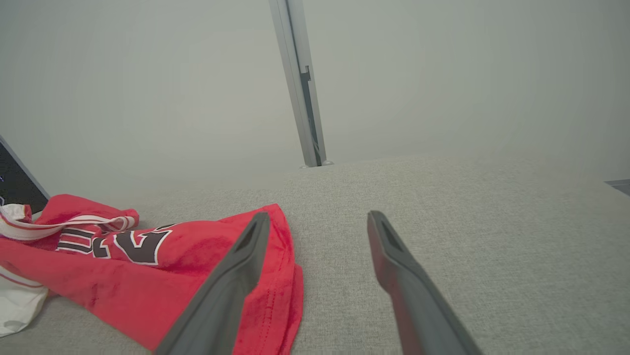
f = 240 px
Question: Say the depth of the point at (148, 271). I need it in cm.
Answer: Approximately 20.9 cm.

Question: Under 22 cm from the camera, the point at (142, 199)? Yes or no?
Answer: No.

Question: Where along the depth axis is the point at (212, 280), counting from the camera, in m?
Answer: Approximately 0.071 m.

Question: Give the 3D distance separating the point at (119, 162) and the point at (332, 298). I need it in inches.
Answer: Approximately 35.0 in.

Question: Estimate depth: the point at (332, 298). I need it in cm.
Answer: Approximately 19.2 cm.

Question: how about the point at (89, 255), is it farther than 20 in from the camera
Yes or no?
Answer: No.

